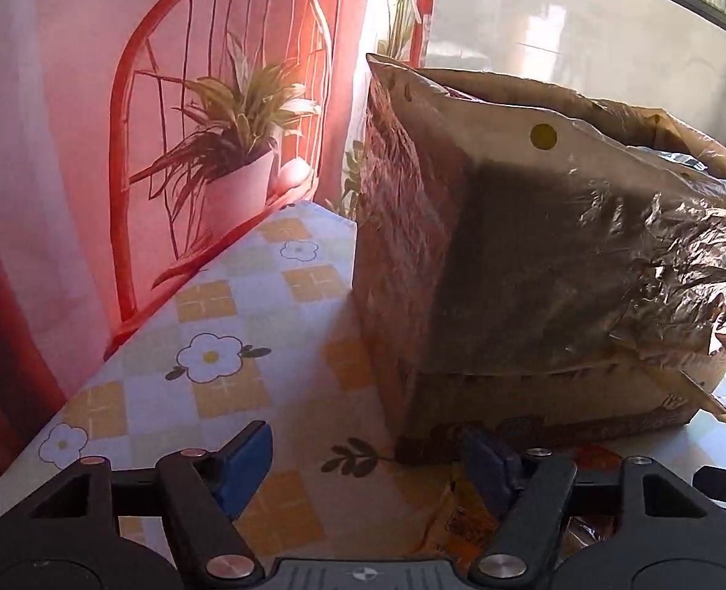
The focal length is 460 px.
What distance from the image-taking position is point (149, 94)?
1.123 feet

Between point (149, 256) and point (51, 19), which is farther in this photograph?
point (149, 256)

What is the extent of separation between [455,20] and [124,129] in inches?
40.38

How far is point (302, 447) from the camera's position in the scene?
30.3cm

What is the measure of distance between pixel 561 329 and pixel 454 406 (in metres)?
0.076

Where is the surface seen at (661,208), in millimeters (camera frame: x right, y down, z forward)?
(140, -43, 183)

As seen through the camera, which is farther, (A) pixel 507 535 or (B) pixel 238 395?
(B) pixel 238 395

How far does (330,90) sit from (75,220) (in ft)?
1.511

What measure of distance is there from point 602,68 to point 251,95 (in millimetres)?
1160

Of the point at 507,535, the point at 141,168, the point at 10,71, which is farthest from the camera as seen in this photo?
the point at 141,168

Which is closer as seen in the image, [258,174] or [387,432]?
[387,432]

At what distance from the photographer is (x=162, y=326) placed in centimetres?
38.1

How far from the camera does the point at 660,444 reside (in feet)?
1.063

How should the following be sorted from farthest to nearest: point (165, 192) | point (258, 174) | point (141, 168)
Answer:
point (258, 174)
point (165, 192)
point (141, 168)

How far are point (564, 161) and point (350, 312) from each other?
0.279 m

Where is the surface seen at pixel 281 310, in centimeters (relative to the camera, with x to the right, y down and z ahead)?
(-7.3, 1.3, 41.3)

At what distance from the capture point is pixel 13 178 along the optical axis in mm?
243

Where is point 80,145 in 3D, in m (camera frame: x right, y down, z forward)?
(-0.217, -0.118, 0.296)

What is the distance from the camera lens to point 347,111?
29.69 inches

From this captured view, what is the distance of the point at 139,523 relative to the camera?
0.237 m

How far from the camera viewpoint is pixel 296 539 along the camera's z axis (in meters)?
0.249

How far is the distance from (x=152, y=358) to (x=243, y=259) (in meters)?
0.159

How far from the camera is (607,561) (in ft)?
0.177
